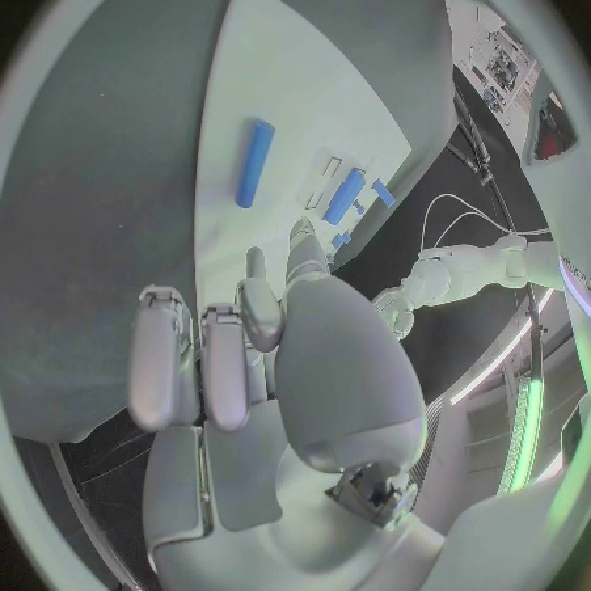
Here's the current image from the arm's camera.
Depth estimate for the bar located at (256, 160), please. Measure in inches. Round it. 4 inches.
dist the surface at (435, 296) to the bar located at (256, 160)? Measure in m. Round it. I'd say 0.43 metres.
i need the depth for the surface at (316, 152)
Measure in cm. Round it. Roughly 14 centimetres from the viewpoint.
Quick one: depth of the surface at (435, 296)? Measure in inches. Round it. About 13 inches from the camera.
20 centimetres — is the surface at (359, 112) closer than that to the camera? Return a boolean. True
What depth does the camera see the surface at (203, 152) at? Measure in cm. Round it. 8 centimetres, roughly.
